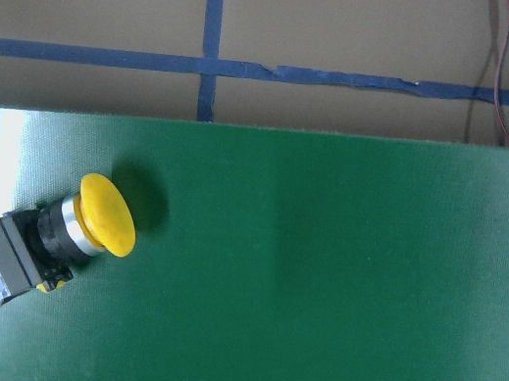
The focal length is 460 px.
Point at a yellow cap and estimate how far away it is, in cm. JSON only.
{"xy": [106, 214], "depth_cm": 19.9}
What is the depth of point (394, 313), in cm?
23.2
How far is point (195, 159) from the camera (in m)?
0.217
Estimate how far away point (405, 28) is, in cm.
28.1
